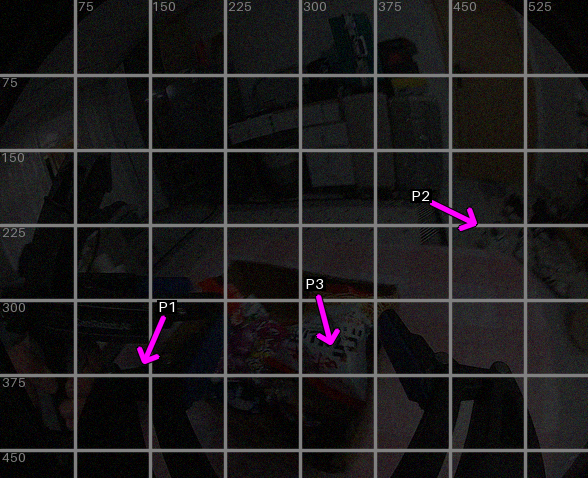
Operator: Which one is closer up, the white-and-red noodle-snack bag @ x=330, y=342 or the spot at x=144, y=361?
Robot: The white-and-red noodle-snack bag @ x=330, y=342 is nearer the lens.
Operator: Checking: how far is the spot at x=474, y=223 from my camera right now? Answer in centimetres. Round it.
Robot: Estimated at 106 centimetres.
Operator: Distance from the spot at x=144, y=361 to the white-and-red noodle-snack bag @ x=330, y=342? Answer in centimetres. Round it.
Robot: My estimate is 34 centimetres.
